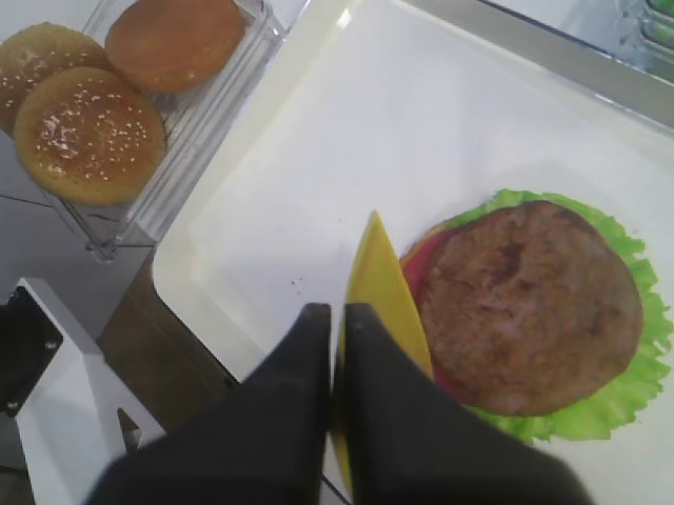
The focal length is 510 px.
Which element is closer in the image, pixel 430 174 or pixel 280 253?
pixel 430 174

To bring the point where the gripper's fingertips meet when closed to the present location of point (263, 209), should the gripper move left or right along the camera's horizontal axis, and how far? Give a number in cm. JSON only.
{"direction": "left", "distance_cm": 5.0}

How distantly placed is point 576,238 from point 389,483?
19.6 cm

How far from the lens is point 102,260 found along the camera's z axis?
0.343 m

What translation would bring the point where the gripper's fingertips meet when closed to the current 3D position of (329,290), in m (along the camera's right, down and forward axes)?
(-0.006, 0.008, 0.189)

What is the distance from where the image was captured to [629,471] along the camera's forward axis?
0.235 meters

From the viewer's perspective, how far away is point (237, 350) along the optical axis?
0.325 m

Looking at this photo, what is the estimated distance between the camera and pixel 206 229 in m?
0.357

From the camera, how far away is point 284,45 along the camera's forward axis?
12.68 inches

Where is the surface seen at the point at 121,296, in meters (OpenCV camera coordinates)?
(-0.627, 0.171, 1.484)

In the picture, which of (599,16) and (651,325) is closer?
(651,325)

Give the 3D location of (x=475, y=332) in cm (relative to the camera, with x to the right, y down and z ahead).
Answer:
(6.0, 4.3, 22.8)

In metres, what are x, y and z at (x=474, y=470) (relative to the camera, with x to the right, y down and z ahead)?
(0.014, 0.024, 0.053)

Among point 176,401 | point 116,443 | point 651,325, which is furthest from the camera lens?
point 176,401

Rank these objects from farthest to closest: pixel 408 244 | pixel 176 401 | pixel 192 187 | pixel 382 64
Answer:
pixel 176 401 → pixel 192 187 → pixel 382 64 → pixel 408 244

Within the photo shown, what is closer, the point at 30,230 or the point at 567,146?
the point at 567,146

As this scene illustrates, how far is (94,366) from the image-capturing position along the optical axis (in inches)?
18.52

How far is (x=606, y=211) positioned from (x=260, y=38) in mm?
230

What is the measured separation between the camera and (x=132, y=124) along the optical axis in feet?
1.156

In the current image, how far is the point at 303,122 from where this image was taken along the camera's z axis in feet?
1.105

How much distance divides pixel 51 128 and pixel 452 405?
339 mm

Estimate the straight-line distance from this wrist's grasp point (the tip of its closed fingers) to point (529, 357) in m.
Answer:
0.128

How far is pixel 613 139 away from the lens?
0.258m

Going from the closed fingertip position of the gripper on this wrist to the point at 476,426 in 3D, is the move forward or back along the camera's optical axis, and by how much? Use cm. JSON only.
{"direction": "back", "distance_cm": 5.6}

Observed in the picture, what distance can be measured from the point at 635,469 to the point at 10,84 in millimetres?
427

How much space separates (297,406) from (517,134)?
9.53 inches

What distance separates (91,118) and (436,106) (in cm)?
22.2
